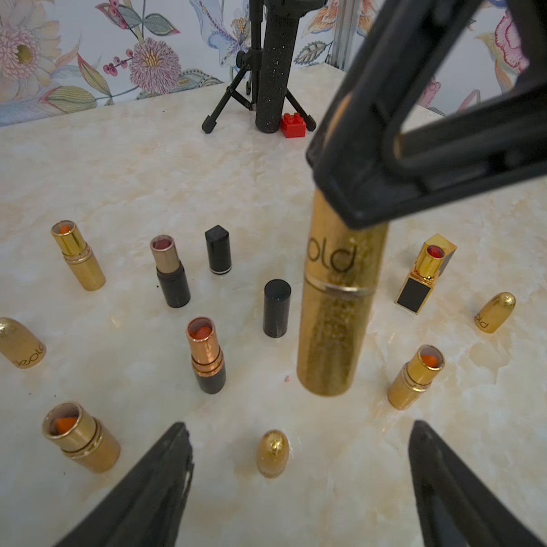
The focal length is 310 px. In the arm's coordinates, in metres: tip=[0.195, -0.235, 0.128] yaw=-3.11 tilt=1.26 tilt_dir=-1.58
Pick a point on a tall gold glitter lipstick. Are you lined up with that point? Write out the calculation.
Tall gold glitter lipstick: at (334, 302)
Where the gripper would land, going straight down: (280, 513)
Gap right in the picture ≈ 0.004 m
Gap up in the picture ≈ 0.017 m
Picture right, in the arm's axes = (cos(yaw), sin(yaw)) = (cos(-3.11), sin(-3.11)) = (-1.000, -0.032)
Picture up, in the arm's axes = (-sin(yaw), cos(yaw)) = (0.032, -1.000)
Move = gap right * picture right + gap up * picture up = 0.004 * (-1.000, -0.032) + 0.017 * (0.032, -1.000) = (-0.003, -0.017) m
Goal = tip + move = (0.195, -0.235) + (-0.003, -0.017) = (0.192, -0.252) m
Length of the move = sqrt((-0.003)^2 + (-0.017)^2) = 0.017 m
Lined up (within 0.02 m)? 0.017 < 0.02, so yes
